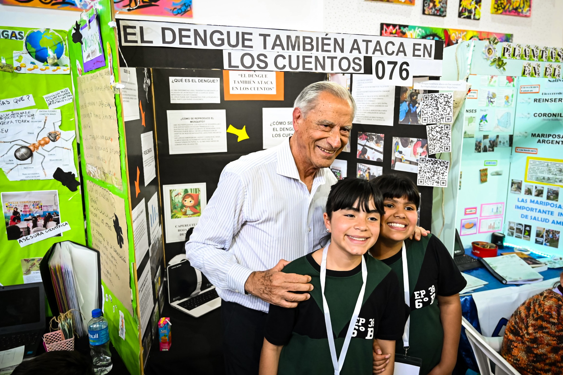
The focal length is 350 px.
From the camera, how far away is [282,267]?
48.0 inches

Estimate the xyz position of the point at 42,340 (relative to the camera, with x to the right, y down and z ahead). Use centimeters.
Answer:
(-122, 78, 184)

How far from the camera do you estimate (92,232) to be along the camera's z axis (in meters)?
2.08

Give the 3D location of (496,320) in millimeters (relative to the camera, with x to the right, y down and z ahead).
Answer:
(1345, 835, 2150)

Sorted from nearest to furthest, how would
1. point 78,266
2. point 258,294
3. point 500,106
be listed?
point 258,294
point 78,266
point 500,106

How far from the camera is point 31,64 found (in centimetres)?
201

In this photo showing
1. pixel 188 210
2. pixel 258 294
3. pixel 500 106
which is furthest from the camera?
pixel 500 106

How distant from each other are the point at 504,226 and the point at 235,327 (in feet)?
9.38

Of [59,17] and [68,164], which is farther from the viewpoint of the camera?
[59,17]

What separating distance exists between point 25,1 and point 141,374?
2.68 metres

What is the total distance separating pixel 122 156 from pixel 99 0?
1.88ft

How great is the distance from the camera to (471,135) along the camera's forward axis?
2.98 meters

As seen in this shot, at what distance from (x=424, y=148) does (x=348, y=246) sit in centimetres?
100

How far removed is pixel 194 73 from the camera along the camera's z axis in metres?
2.24

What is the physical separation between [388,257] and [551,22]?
438cm

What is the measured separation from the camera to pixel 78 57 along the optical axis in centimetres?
172

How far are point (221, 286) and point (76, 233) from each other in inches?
51.3

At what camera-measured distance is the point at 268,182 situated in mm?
1404

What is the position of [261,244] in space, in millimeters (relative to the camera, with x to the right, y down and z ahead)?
(-80, 231, 1415)

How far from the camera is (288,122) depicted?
247 centimetres

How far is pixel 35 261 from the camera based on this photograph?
2168 millimetres

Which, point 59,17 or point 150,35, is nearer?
point 150,35
